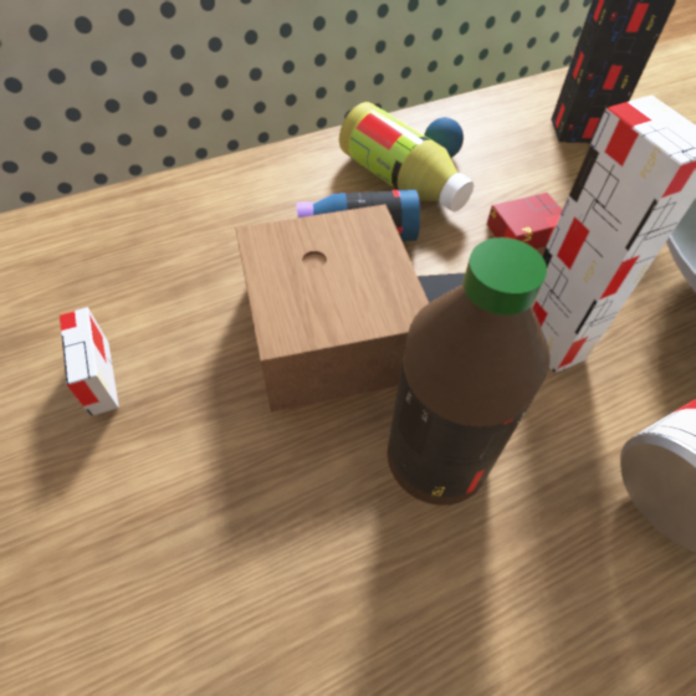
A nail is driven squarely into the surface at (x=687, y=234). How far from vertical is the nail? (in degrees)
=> 38 deg
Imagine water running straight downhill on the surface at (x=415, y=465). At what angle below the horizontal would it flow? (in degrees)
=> 90 deg
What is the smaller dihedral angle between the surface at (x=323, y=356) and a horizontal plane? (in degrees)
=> 89 deg
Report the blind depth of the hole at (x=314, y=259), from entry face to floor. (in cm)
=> 0.3 cm
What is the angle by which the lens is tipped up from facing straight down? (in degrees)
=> 35 deg
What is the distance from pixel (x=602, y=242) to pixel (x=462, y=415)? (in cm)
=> 14.6 cm
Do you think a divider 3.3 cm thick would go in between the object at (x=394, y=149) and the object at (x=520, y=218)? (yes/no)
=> No
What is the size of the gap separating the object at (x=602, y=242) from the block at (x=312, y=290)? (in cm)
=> 8.3 cm
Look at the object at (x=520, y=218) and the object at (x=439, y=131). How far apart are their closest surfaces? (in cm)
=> 8.6 cm
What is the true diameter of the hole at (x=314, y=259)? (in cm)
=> 1.7 cm
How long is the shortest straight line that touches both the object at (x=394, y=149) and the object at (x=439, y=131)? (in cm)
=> 1.3 cm
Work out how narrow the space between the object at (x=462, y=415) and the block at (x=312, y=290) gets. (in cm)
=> 2.4 cm
